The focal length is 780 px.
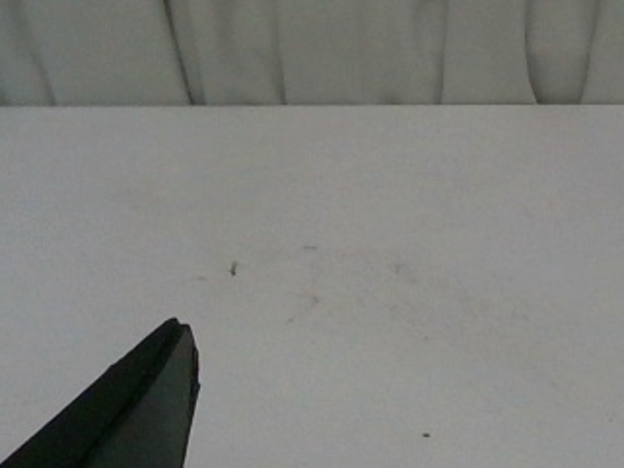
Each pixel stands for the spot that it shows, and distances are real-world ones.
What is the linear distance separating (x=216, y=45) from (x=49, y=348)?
283 millimetres

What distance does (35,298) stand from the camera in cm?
52.9

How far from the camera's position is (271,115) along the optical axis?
716mm

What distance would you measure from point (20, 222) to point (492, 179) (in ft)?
1.171

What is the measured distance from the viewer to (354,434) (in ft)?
1.355

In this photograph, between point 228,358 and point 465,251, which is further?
point 465,251

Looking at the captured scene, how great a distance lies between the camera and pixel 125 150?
0.684 m

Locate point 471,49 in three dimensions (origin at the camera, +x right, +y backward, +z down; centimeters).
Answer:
(13.0, -61.3, -15.1)

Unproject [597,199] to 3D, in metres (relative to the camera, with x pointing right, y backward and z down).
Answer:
(0.216, -0.566, -0.026)

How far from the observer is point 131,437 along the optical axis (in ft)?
0.283

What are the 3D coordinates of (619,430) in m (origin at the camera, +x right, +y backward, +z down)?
(0.158, -0.394, 0.101)

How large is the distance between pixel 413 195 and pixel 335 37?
0.147 m

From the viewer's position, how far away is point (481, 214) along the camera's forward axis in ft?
1.833

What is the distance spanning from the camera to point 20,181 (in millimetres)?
651

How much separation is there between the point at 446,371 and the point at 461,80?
28.7 centimetres

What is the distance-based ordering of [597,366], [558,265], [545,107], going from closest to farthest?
[597,366], [558,265], [545,107]

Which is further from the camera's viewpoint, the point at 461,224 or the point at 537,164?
the point at 537,164

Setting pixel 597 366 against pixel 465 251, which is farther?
pixel 465 251

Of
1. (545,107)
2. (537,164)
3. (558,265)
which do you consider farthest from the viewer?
(545,107)

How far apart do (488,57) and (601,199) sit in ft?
0.490

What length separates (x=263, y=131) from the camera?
2.273 feet

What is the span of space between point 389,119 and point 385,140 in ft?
0.132

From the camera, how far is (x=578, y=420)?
0.403 metres
